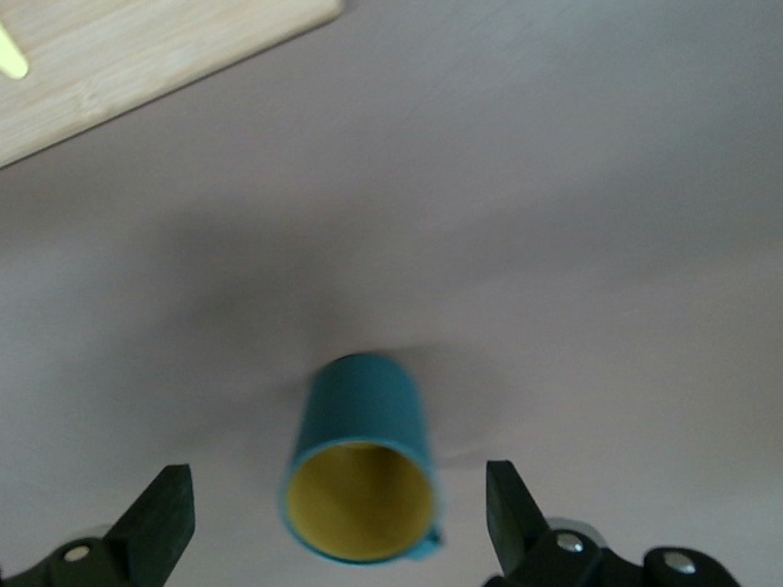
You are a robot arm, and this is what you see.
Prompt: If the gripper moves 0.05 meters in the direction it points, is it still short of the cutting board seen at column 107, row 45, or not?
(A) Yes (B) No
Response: A

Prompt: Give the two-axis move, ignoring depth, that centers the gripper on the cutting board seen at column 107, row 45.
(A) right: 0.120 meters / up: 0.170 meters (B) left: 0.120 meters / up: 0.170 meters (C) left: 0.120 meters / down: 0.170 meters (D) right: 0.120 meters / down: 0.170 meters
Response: B

